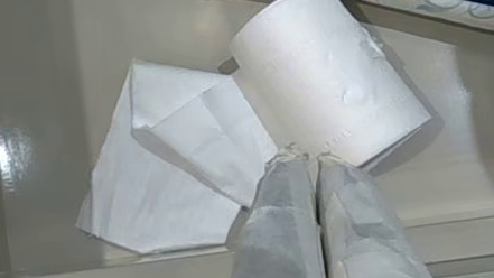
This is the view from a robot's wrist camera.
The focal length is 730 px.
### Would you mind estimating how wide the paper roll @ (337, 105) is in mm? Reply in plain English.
About 78 millimetres.

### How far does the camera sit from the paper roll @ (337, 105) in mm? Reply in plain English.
392 millimetres from the camera.

